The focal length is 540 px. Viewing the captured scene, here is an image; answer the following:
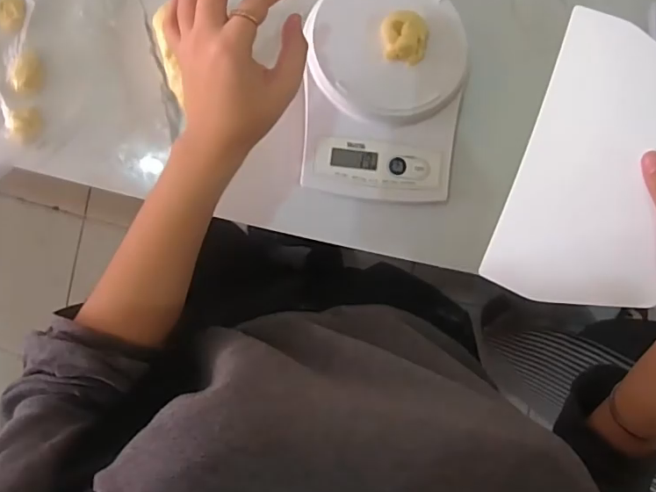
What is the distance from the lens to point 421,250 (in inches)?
17.12

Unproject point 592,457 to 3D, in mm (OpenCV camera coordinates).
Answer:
(180, 147, 316)

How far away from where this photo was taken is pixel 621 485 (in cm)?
30.2

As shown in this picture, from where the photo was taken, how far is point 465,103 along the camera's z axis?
0.449 metres

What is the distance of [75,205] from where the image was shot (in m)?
1.194

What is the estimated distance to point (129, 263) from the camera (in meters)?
0.325

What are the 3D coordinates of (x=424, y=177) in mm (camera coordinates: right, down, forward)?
(78, -54, 428)

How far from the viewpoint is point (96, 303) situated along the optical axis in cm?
32.3

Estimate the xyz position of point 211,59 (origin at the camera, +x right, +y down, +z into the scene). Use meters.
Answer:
(-0.069, -0.111, 0.303)

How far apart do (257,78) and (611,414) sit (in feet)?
1.057

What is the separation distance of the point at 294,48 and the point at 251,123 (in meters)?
0.060

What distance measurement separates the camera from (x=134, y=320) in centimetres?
31.7

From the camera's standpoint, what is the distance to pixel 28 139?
39.4 cm

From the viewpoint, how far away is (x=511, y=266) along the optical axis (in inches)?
13.29
